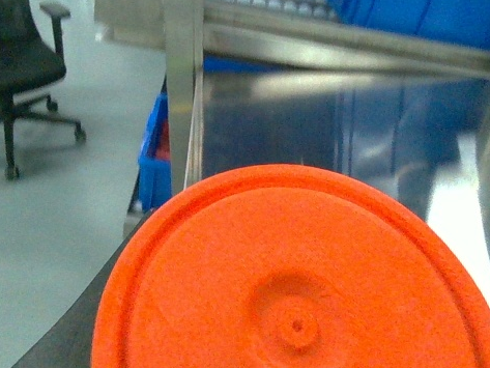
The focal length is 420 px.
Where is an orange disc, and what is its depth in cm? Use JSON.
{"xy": [296, 279], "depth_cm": 7.0}
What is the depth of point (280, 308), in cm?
6.9
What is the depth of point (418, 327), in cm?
6.4
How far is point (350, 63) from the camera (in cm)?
75.6
